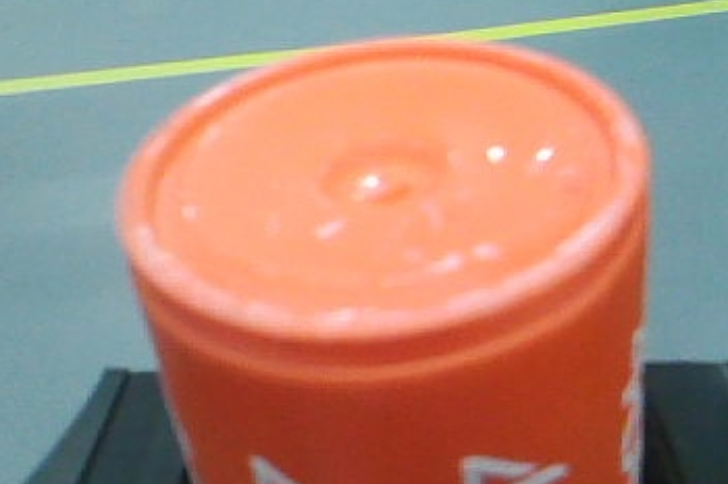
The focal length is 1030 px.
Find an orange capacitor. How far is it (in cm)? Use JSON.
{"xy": [404, 379], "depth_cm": 7.3}
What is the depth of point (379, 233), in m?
0.081
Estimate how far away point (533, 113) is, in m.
0.093
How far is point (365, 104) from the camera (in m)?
0.096
